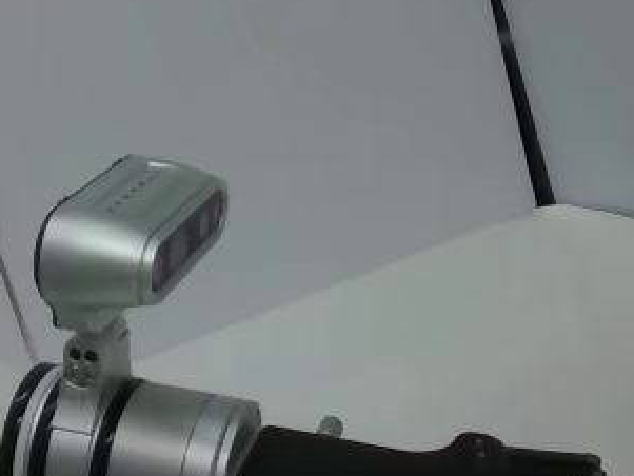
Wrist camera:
Input: Is the spot at (196, 190) more remote from the camera than the spot at (148, 70)? Return a boolean.
Output: False
Input: What's the camera-distance offset of the spot at (293, 11) beyond the spot at (565, 327)? Answer in a sentence.
Output: Relative to the camera, the spot at (293, 11) is deeper than the spot at (565, 327) by 0.136 meters.
Input: What's the depth of the spot at (483, 106) in this frame? Answer in a sentence.
Output: In camera coordinates, the spot at (483, 106) has a depth of 0.959 meters.
Input: Is the gap between the camera and the spot at (359, 211) smaller than 2 meters? Return a boolean.
Output: True
